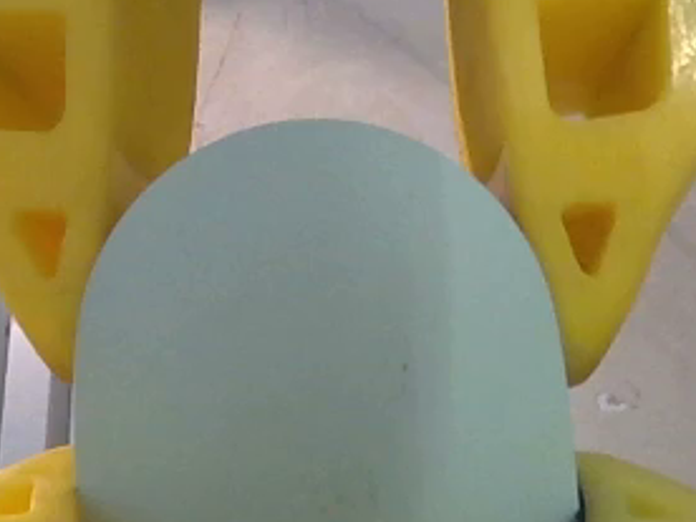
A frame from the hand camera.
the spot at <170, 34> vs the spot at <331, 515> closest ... the spot at <331, 515>
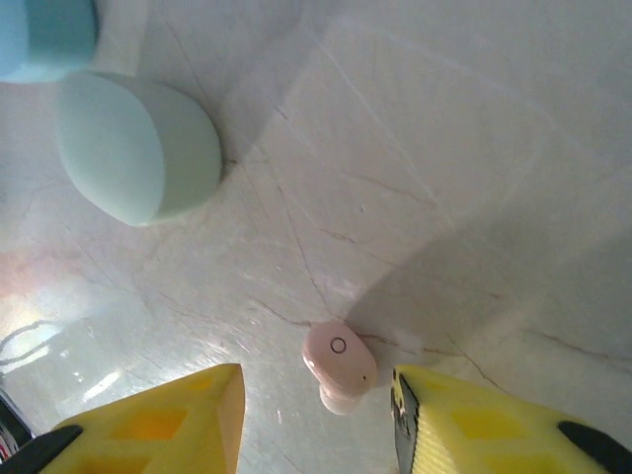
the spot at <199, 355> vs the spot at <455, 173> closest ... the spot at <455, 173>
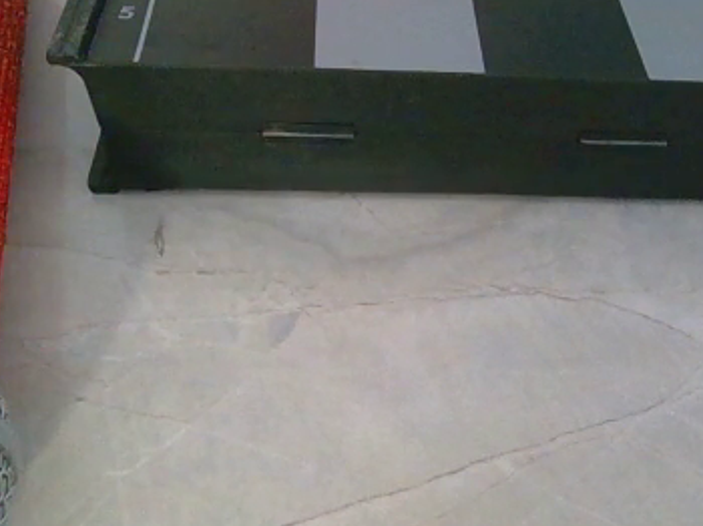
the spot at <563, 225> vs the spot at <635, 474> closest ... the spot at <635, 474>
